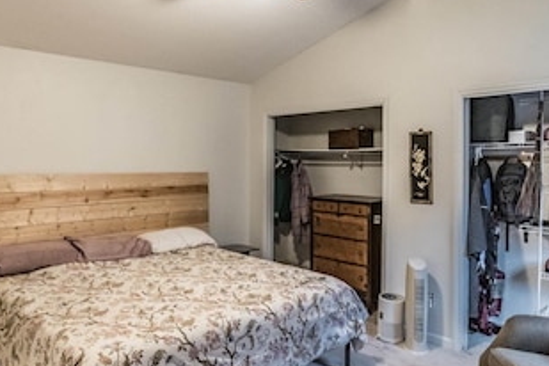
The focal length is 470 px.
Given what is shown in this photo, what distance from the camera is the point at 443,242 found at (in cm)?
375

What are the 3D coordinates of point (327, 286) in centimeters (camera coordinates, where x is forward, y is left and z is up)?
(314, -34, -68)

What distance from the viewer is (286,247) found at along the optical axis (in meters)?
5.66

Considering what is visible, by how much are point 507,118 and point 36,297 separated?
3.53 m

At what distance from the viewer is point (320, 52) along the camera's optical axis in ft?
14.7

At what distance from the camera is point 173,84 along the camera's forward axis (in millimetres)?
4650

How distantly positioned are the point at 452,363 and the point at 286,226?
251 cm

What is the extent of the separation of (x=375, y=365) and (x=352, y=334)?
422 millimetres

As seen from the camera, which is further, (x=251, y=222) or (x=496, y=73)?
(x=251, y=222)

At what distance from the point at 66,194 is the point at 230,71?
2042mm

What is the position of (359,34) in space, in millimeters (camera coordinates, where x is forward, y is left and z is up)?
(4159, -756, 1335)

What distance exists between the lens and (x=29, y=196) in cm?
368

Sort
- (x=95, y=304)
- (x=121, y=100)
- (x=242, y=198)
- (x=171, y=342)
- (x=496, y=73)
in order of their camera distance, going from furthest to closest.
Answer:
(x=242, y=198) > (x=121, y=100) > (x=496, y=73) > (x=95, y=304) > (x=171, y=342)

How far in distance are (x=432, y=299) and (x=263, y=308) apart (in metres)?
1.74

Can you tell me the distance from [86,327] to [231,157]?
3.14m

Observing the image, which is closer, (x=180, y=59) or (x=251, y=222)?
(x=180, y=59)

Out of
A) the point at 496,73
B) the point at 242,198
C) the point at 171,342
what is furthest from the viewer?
the point at 242,198

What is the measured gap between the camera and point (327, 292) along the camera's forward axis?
309cm

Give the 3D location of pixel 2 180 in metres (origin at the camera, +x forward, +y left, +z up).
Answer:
(3.54, 2.10, 0.03)

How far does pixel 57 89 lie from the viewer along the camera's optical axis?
3849 mm

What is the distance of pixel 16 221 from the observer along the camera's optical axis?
3.61 meters

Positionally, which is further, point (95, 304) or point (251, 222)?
point (251, 222)

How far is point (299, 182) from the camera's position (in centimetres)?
524
